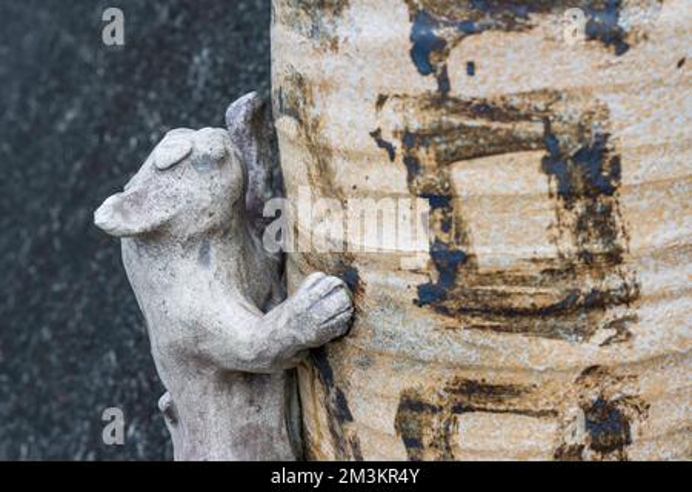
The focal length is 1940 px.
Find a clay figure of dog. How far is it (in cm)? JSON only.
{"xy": [217, 294], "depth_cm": 69.2}
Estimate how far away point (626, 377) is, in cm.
65.9
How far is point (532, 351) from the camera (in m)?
0.653
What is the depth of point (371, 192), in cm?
65.8
